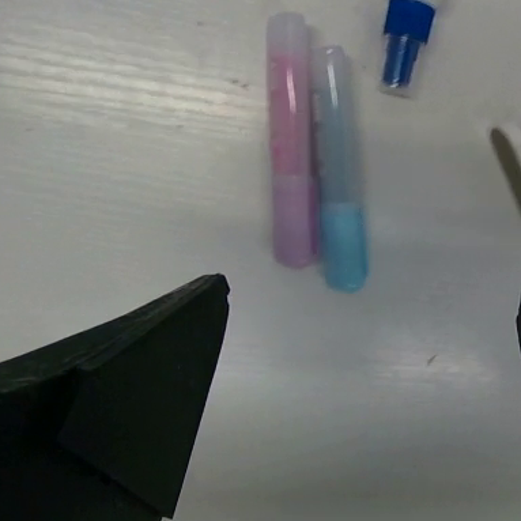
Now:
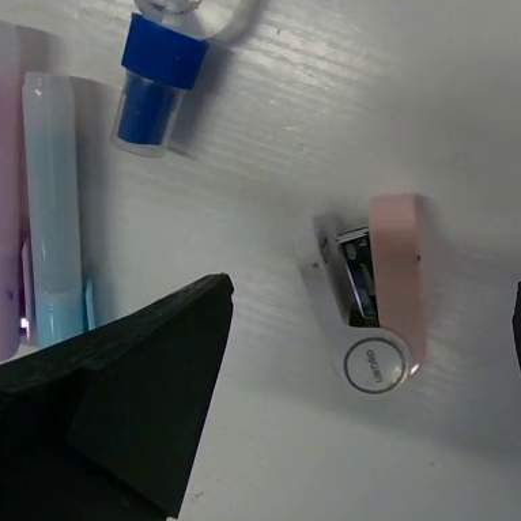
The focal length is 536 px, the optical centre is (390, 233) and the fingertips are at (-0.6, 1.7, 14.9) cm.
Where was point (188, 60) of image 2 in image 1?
[426, 21]
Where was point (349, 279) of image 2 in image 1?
out of view
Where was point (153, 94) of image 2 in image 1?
[404, 49]
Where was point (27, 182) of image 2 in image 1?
[318, 125]
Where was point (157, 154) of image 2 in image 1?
[401, 93]
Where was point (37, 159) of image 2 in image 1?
[327, 107]
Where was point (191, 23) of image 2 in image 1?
out of view
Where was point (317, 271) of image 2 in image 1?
out of view
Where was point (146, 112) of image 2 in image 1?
[401, 62]
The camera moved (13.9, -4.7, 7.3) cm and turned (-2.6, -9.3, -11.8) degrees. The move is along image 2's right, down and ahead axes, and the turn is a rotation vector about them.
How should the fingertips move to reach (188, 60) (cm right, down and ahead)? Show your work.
Same point in image 1: (426, 21)
Lens distortion: small
With the camera's turn undone = (426, 21) rotated by (2.6, 9.3, 11.8) degrees = (564, 7)
Shift in x = 564 − 188 = 376 px
Pixels from centre = 564 − 390 = 174 px
Depth = (focal length × move right − pixels from centre × move ahead) ÷ shift = (536 × 13.9 − 174 × 7.3) ÷ 376 = (7450.4 − 1270.2) ÷ 376 = 6180.2 ÷ 376 = 16.4 cm
Right of the camera = (x − centre x) × depth ÷ focal length = (188 − 390) × 16.4 ÷ 536 = -6.2 cm
Down from the camera = (y − centre y) × depth ÷ focal length = (60 − 233) × 16.4 ÷ 536 = -5.3 cm
From the fingertips = (right, down, depth) − fingertips = (-6.2, -5.3, 16.4) − (-0.6, 1.7, 14.9) = (-5.6, -7.0, 1.5) cm
Is that point where the fingertips would close? no
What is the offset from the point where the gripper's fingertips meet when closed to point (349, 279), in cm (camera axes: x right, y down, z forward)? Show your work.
Same point in image 1: out of view, so can't triangulate
Depth ≈ 17.7 cm
Right of the camera = (x − centre x) × depth ÷ focal length = (349 − 390) × 17.7 ÷ 536 = -1.4 cm
Down from the camera = (y − centre y) × depth ÷ focal length = (279 − 233) × 17.7 ÷ 536 = 1.5 cm
From the fingertips = (right, down, depth) − fingertips = (-1.4, 1.5, 17.7) − (-0.6, 1.7, 14.9) = (-0.8, -0.2, 2.8) cm
Is that point where the fingertips would close? no
